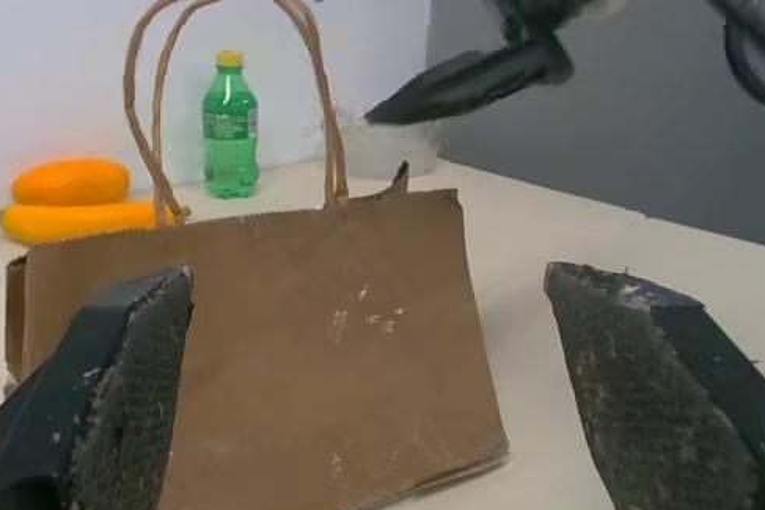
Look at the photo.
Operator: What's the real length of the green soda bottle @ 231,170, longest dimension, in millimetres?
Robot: 160 millimetres
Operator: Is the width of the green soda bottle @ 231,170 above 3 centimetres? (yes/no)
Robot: yes
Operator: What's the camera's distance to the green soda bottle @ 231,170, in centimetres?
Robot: 70.2 centimetres
